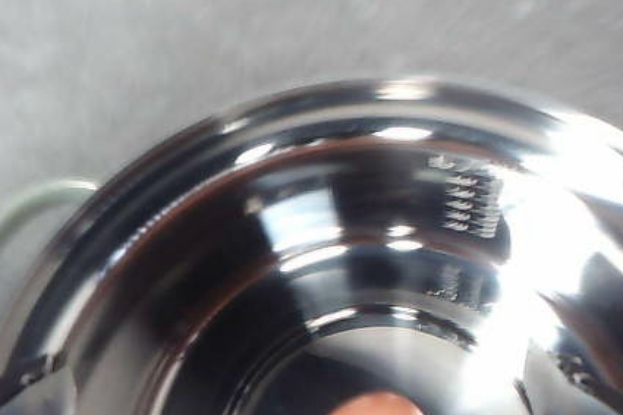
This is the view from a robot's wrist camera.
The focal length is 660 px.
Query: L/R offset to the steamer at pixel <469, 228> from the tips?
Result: From here, 2.5 inches right.
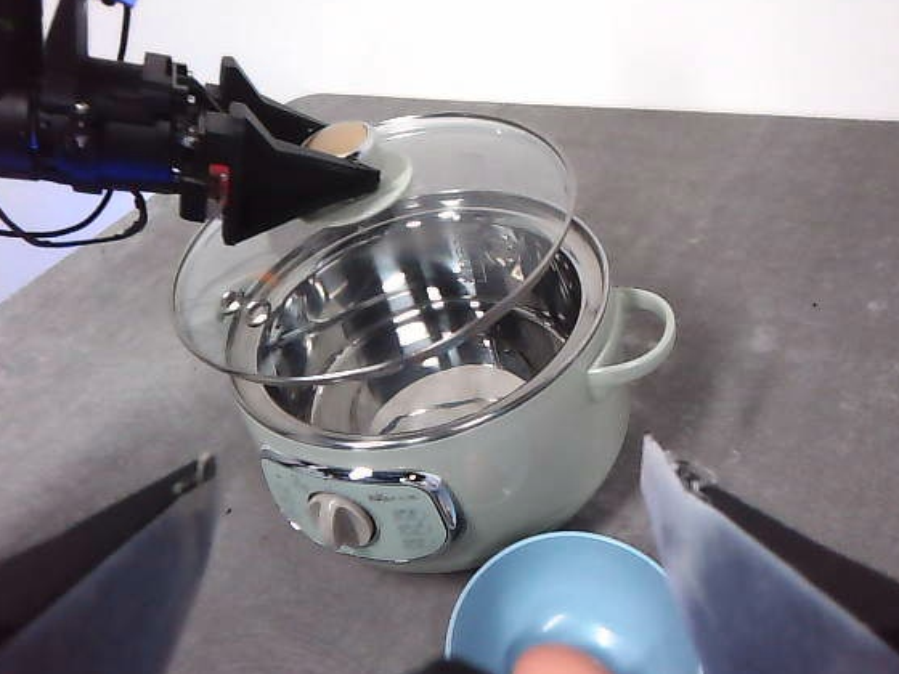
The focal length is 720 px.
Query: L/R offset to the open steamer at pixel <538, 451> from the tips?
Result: From here, 2.1 inches right.
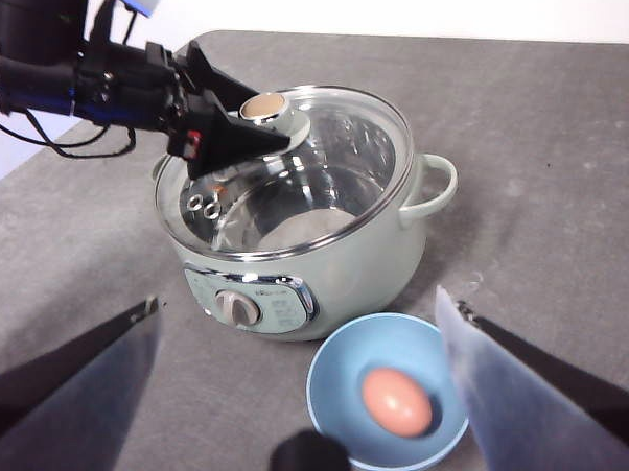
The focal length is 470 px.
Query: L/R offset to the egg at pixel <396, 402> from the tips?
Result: From here, 2.7 inches right.
